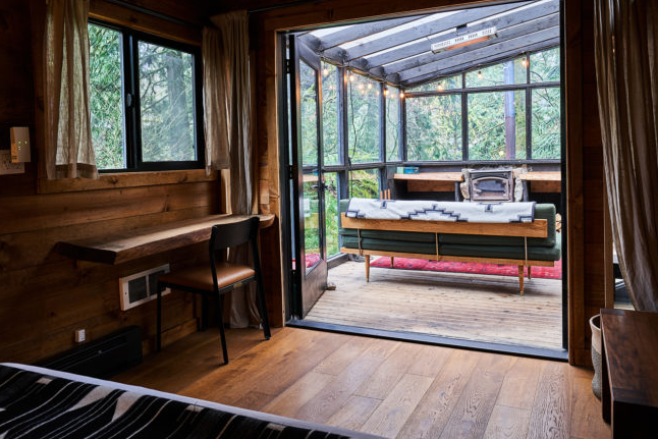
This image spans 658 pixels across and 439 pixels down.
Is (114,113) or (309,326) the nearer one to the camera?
(114,113)

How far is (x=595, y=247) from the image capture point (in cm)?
259

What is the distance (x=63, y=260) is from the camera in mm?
2729

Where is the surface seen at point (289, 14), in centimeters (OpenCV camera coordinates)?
(-27, -145, 330)

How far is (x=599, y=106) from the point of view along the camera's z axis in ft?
7.66

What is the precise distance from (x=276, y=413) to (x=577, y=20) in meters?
2.57

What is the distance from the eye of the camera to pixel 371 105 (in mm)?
7256

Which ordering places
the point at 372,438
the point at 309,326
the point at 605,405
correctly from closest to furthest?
the point at 372,438
the point at 605,405
the point at 309,326

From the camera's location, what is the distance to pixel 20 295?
2.55 metres

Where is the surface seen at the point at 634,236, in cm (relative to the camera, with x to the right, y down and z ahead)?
(155, 9, 230)

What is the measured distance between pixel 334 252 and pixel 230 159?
2.15 m

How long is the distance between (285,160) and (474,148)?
214 inches

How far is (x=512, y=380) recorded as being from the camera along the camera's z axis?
2.61 metres

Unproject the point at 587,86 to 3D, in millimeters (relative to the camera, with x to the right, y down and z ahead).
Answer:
(1438, -741, 2482)

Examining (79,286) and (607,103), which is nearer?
(607,103)

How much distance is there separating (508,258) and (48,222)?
347 centimetres

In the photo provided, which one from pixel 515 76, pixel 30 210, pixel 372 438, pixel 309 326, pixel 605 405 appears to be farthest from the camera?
pixel 515 76

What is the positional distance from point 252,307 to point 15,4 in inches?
91.2

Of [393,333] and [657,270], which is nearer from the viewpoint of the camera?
[657,270]

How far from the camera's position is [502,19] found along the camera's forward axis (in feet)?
18.9

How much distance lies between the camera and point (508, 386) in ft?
8.34

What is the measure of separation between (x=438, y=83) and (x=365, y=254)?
470 centimetres

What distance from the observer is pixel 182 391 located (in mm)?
2719
